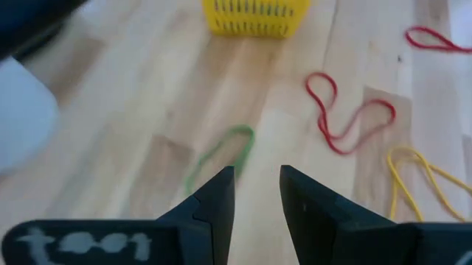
1. Fingertips to the yellow bin near (249, 18): how far (centimeters)? Tell me briefly.
Approximately 18.5 cm.
